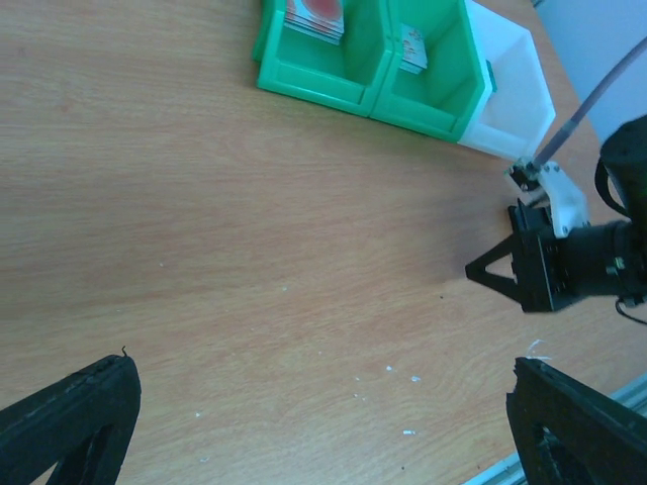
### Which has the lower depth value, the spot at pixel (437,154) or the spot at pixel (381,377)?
The spot at pixel (381,377).

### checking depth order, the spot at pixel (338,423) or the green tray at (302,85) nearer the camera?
The spot at pixel (338,423).

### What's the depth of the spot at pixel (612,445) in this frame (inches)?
About 2.4 inches.

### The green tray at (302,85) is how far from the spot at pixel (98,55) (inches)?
About 7.0 inches.

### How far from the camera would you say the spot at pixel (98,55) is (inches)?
About 13.1 inches.

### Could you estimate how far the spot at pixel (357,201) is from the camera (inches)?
About 15.8 inches.

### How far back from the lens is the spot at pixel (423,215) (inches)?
About 17.1 inches.

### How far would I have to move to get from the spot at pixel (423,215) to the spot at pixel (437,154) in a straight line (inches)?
About 3.7 inches.

